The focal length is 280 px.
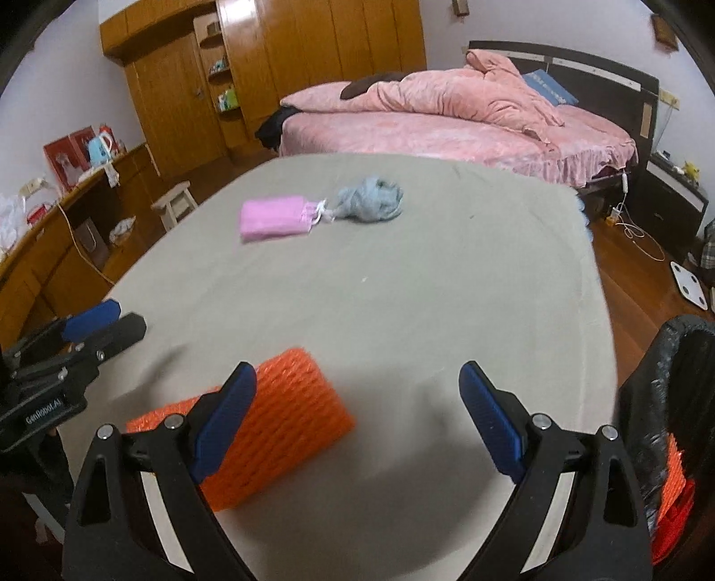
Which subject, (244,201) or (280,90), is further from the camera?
(280,90)

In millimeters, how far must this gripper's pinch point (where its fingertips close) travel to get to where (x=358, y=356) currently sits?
43

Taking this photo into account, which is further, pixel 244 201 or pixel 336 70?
pixel 336 70

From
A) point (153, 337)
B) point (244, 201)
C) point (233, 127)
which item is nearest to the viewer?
point (153, 337)

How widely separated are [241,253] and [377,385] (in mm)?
205

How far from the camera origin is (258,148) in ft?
8.59

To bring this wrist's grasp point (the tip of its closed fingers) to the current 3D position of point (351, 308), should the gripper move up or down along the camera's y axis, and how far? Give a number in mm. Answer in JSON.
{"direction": "up", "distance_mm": 25}

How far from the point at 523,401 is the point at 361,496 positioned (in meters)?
0.10

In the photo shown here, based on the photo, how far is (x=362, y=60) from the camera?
2257 mm

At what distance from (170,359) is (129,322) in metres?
0.08

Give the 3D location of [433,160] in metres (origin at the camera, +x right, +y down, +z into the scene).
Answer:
(0.119, -0.209, 0.385)

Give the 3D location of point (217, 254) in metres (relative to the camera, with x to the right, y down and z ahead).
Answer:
(-0.160, -0.044, 0.282)

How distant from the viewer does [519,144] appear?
0.63 m

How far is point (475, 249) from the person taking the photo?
22.8cm

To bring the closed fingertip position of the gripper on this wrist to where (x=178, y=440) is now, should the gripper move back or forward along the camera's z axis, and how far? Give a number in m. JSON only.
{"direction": "back", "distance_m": 0.071}

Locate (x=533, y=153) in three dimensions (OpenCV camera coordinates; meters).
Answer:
(0.538, -0.429, 0.633)

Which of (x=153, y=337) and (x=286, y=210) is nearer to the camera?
(x=153, y=337)

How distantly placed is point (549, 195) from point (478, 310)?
0.823 feet

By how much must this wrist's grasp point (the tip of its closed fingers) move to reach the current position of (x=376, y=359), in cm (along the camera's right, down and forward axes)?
(1.0, 0.5, 3.9)

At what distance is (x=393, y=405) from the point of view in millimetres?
145

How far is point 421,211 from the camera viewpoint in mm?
281

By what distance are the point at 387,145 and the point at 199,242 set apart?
515 mm

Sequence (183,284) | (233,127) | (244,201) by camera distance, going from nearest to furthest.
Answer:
1. (183,284)
2. (244,201)
3. (233,127)

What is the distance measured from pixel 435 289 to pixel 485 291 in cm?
3.9

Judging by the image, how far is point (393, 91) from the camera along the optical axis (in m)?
0.91

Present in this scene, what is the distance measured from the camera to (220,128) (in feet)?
7.94

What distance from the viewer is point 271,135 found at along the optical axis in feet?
4.85
